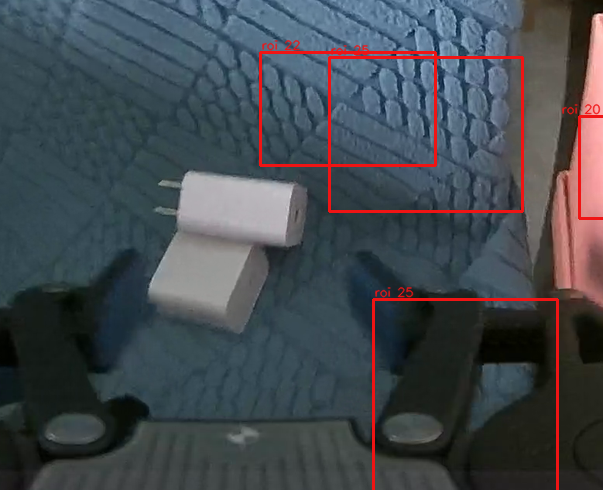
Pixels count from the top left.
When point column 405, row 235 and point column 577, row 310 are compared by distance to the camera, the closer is point column 577, row 310.
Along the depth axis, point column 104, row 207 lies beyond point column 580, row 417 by twenty-five centimetres.
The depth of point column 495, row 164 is twenty-five centimetres.
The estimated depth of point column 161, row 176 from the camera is thirty centimetres.
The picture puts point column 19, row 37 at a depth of twenty-four centimetres.
